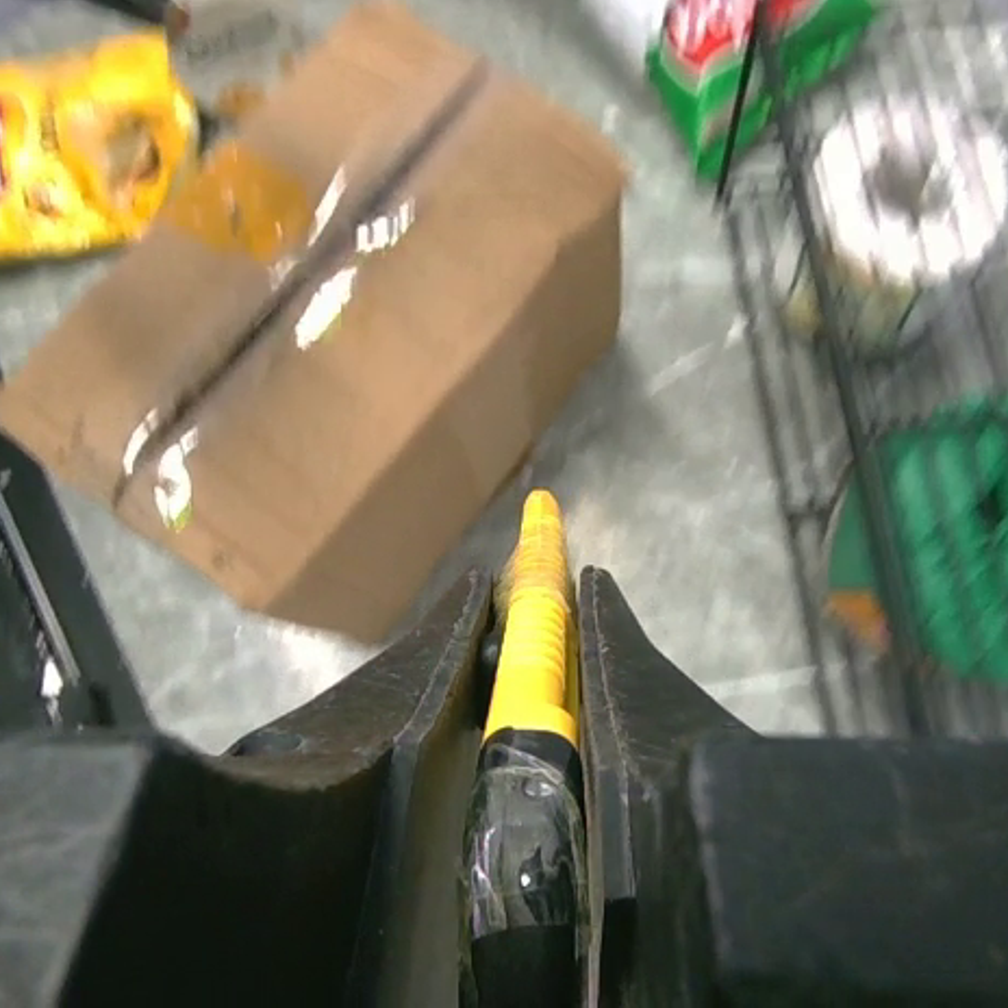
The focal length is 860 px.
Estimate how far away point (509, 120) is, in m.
0.364
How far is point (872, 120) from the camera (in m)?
0.438
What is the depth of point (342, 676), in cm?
48.4
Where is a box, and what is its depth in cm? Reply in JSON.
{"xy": [311, 442], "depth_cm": 33.1}
